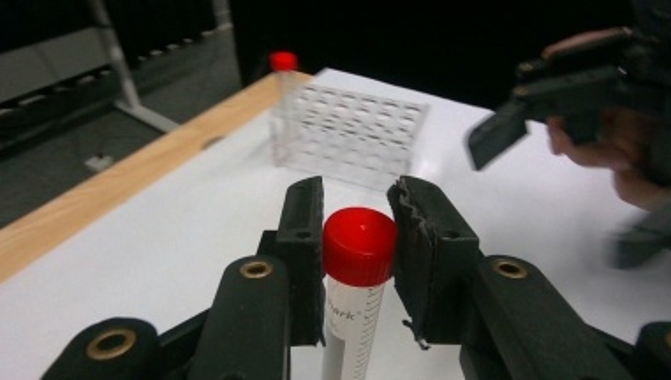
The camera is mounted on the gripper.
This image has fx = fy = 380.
> distance from camera to the point at (x=428, y=145)? Measure in m. Just the number.
0.484
> camera to the point at (x=358, y=233) distance pls
Measure in m. Just the number.
0.094
> I'd like the distance from the camera to the point at (x=545, y=81). Measure in m. Just the number.
0.222
> camera to the point at (x=363, y=203) distance pls
Measure in m. Just the number.
0.401
> Out of the point at (x=310, y=365) and the point at (x=437, y=113), which is closer in?
point at (x=310, y=365)
> Where along the depth axis is the point at (x=441, y=73), counting from the camera? Measure in m. Just the number.
1.036
> Tell me how far it is between the point at (x=310, y=365) and the point at (x=545, y=81). Measure in m. Just the number.
0.237
> Estimate how far the point at (x=428, y=145) lies from the point at (x=441, y=73) in the physical scene. Measure in m. Just the number.
0.630
